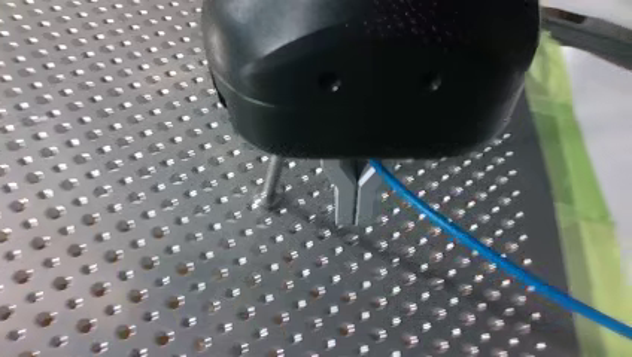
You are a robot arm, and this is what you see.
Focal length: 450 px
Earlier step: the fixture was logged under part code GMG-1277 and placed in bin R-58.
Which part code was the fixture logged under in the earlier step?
GMG-1277
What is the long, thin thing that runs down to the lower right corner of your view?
It is a blue cable.
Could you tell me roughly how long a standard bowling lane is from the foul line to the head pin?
It is about 18.3 metres, or 60 feet, long.
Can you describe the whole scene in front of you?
A metal surface covered in rows of small holes fills most of the view, with a strip of green tape along its right side. A rounded black housing hangs over it at the top, with grey gripper fingers below. A blue cable runs from near the fingers down to the lower right, and a small metal post stands to the left of the fingers.
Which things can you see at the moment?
Perforated metal surface, black housing, grey fingers, blue cable, metal post, green tape
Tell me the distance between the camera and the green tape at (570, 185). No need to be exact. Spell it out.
three hundred eighty millimetres
